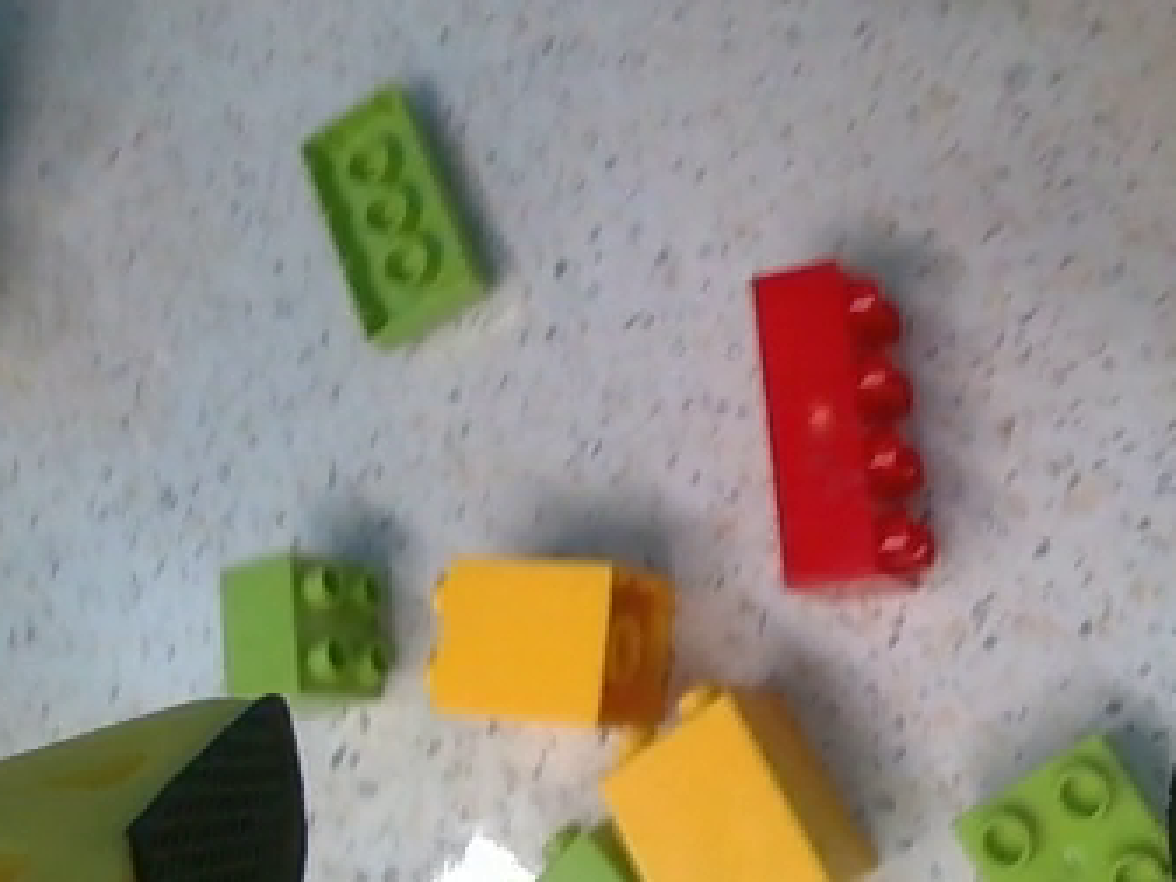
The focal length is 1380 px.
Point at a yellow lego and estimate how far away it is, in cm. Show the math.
Pixel: (736, 831)
Endpoints: (638, 868), (817, 759)
Size in the image = sqrt((817 - 638)^2 + (868 - 759)^2) = 210 px
Physical size ≈ 4.0 cm
Distance from the camera = focal length * physical size / size in the image = 1380 * 4.0 / 210 = 26.3 cm
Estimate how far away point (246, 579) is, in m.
0.301
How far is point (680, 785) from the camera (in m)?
0.252
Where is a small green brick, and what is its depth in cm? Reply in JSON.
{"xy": [1072, 855], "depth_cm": 23.6}
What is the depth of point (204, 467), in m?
0.355
